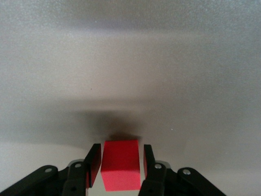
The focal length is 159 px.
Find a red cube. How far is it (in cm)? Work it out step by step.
Location: (121, 164)
Edge pixels: (101, 166), (139, 164)
Size in the image = sqrt((139 - 101)**2 + (166 - 164)**2) = 38 px
Physical size ~ 3.4 cm
Depth = focal length * physical size / size in the image = 159 * 3.4 / 38 = 14.2 cm
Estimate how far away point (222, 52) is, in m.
0.111
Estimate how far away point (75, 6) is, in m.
0.094
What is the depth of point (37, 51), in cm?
10.8
